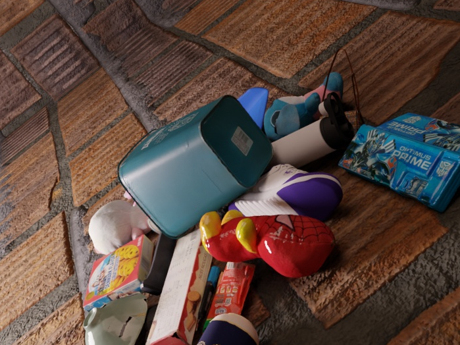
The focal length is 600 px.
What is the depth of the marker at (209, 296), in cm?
105.3
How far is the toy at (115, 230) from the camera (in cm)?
137.9
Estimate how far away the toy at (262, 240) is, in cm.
97.1
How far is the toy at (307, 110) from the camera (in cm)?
128.5
